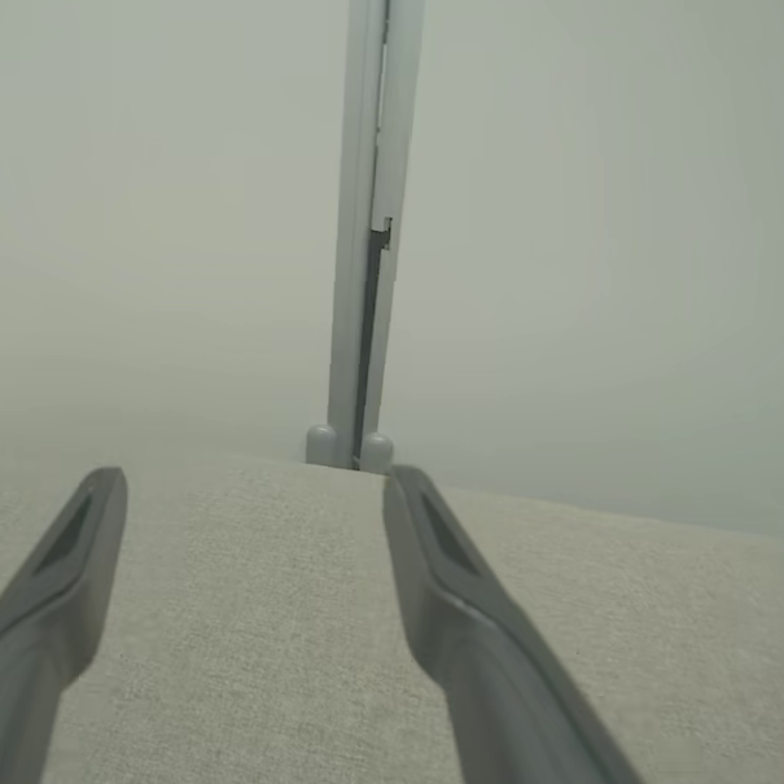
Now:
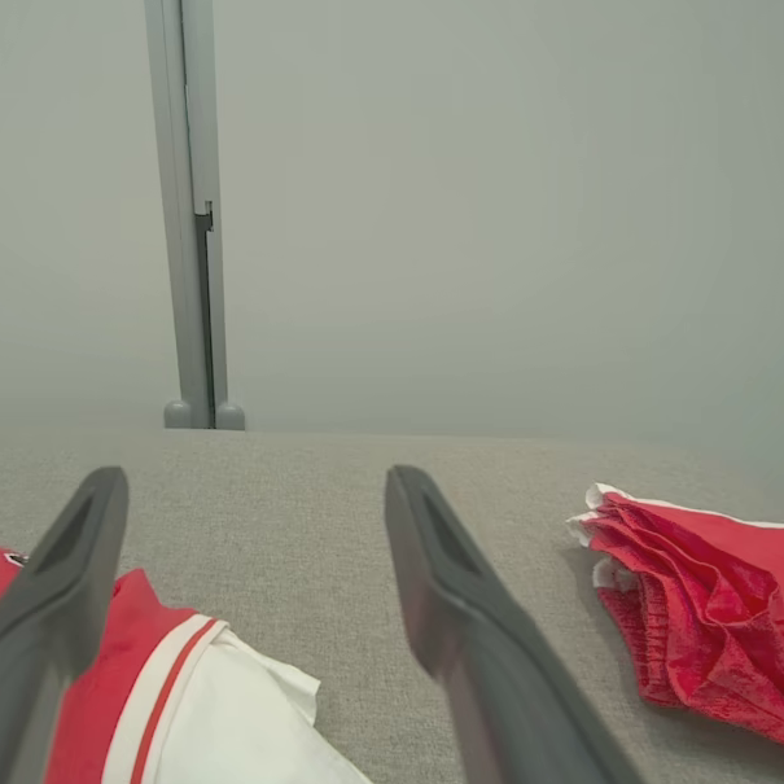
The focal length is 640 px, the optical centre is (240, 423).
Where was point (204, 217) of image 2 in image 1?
[380, 233]
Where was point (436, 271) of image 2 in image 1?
[642, 316]
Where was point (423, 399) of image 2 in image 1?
[602, 457]
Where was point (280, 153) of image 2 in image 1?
[477, 171]
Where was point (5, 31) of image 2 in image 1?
[197, 28]
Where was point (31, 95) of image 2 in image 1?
[215, 95]
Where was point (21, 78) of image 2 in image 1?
[206, 77]
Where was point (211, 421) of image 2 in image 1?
[356, 450]
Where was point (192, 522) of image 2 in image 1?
[370, 600]
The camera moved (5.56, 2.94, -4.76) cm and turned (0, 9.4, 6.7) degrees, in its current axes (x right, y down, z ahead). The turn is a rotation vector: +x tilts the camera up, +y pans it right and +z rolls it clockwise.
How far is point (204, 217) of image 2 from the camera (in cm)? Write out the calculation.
Same point in image 1: (380, 233)
Lens distortion: small
Corrected for the turn = (380, 233) rotated by (0, -9.4, -6.7) degrees = (251, 228)
Shift in x = 251 - 204 = 47 px
Pixels from centre = 251 - 240 = 11 px
Depth = (focal length * move right - pixels from centre * move ahead) / shift = (640 * 5.56 - 11 * (-4.76)) / 47 = (3558.4 - (-52.36)) / 47 = 3610.76 / 47 = 76.8 cm
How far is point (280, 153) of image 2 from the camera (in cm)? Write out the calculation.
Same point in image 1: (477, 171)
Lens distortion: small
Corrected for the turn = (477, 171) rotated by (0, -9.4, -6.7) degrees = (335, 163)
Shift in x = 335 - 280 = 55 px
Pixels from centre = 335 - 240 = 95 px
Depth = (focal length * move right - pixels from centre * move ahead) / shift = (640 * 5.56 - 95 * (-4.76)) / 55 = (3558.4 - (-452.2)) / 55 = 4010.6 / 55 = 72.9 cm
